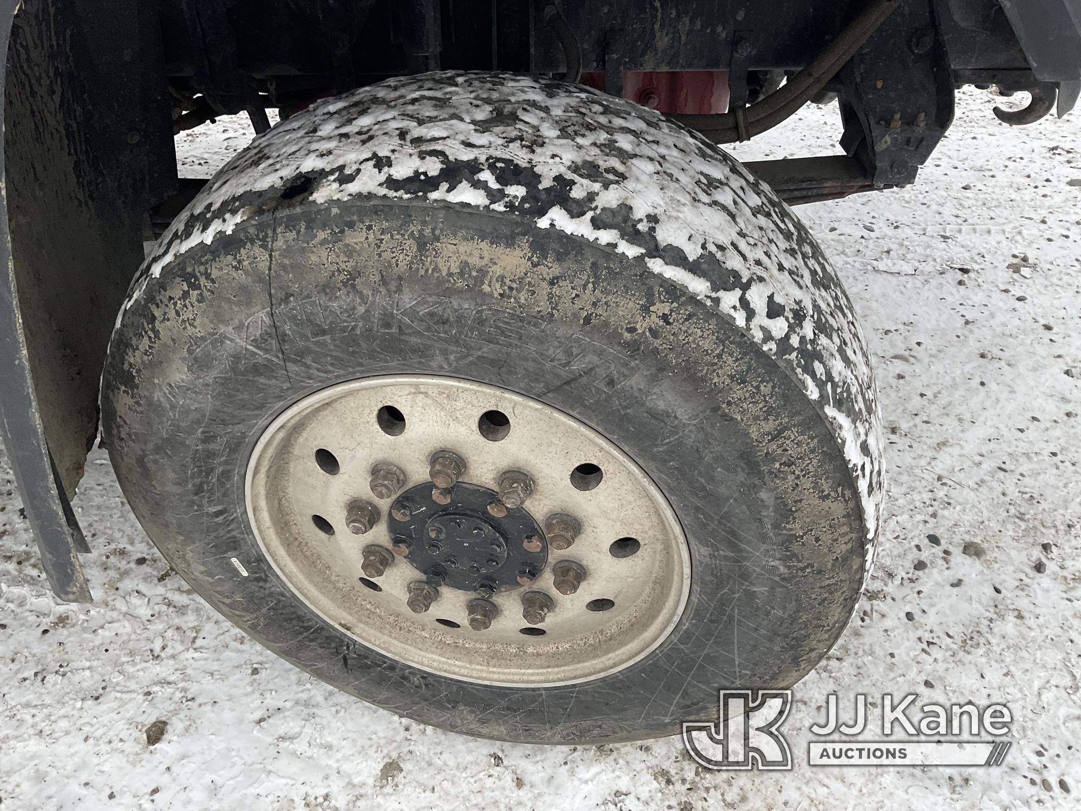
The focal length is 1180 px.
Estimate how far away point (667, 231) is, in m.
1.330
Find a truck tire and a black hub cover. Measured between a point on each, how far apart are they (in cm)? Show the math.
Truck tire: at (501, 413), depth: about 150.6 cm
Black hub cover: at (468, 539), depth: about 161.5 cm
Offset in the image plane: about 18.0 cm
Depth offset = 161.5 - 150.6 = 10.9 cm
Total distance = sqrt(offset in the image plane^2 + depth offset^2) = sqrt(18.0^2 + 10.9^2) = 21.0 cm
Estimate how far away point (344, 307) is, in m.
1.344
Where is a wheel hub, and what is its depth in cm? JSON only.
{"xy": [467, 531], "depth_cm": 160.7}
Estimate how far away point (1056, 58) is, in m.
1.320
